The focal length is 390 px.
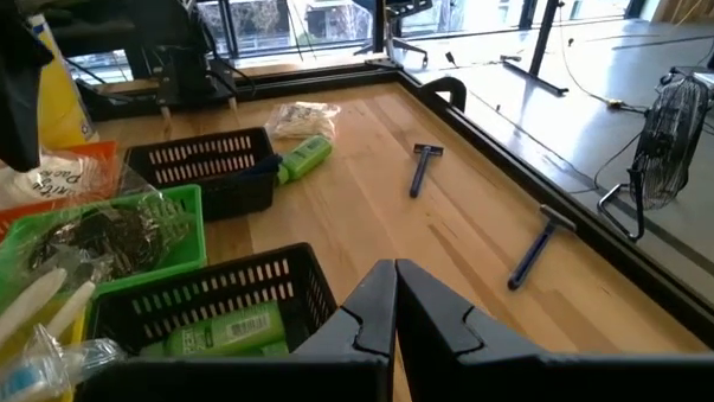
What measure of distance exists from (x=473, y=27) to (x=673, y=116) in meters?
2.600

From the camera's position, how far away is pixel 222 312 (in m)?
0.303

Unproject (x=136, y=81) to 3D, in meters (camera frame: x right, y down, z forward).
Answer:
(-0.417, -0.226, 0.726)

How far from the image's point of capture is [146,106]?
62.8 cm

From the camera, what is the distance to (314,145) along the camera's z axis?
500 millimetres

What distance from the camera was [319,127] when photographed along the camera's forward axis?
0.555m

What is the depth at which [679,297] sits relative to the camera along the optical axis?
30.5 centimetres

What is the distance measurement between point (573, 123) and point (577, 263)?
253.3 cm

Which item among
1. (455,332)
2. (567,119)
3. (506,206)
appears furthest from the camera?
(567,119)

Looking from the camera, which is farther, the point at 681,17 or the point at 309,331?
the point at 681,17

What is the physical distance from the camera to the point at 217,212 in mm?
408

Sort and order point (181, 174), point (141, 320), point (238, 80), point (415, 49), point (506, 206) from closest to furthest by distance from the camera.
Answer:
1. point (141, 320)
2. point (506, 206)
3. point (181, 174)
4. point (238, 80)
5. point (415, 49)

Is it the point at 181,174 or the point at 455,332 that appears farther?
the point at 181,174

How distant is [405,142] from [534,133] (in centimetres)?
214.9

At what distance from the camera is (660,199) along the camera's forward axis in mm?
1631

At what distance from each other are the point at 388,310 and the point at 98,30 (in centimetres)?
107.0

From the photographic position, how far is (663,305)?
315 mm

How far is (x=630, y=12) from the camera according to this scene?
426.1 cm

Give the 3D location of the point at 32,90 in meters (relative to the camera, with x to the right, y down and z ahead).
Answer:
(-0.188, -0.064, 0.222)

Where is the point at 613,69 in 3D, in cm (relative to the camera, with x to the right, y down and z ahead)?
(220.8, -112.9, 322.8)

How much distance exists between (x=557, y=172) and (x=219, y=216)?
2.041 m

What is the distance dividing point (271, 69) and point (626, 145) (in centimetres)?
231.8

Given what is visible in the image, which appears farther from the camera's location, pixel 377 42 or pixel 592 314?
pixel 377 42
